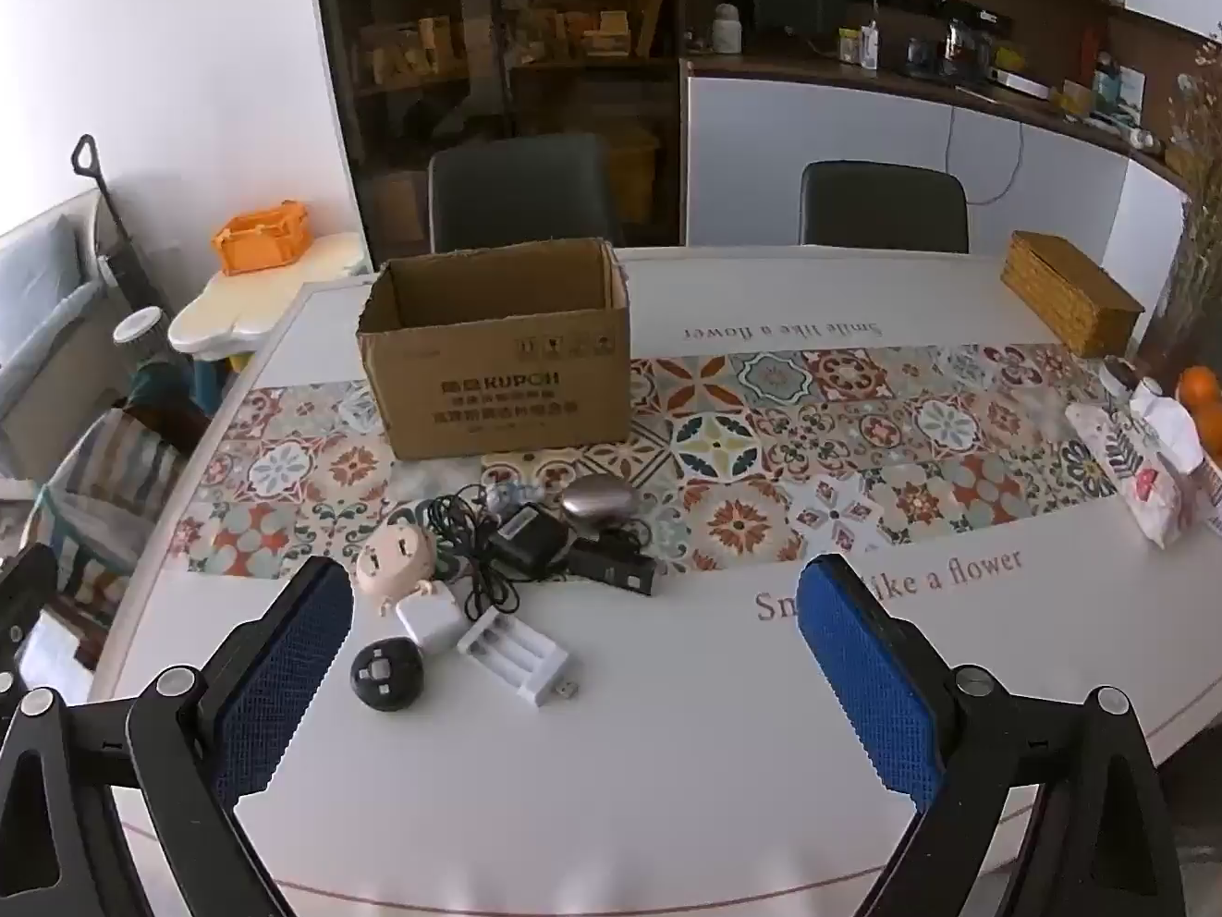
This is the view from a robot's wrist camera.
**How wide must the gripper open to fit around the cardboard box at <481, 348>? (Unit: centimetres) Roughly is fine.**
23 cm

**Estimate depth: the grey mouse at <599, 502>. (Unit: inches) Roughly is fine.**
18 in

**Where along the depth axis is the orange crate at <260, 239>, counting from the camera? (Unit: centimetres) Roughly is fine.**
150 cm

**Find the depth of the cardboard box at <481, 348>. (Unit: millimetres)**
461 mm

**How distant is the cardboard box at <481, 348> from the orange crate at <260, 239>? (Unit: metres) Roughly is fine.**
1.44 m

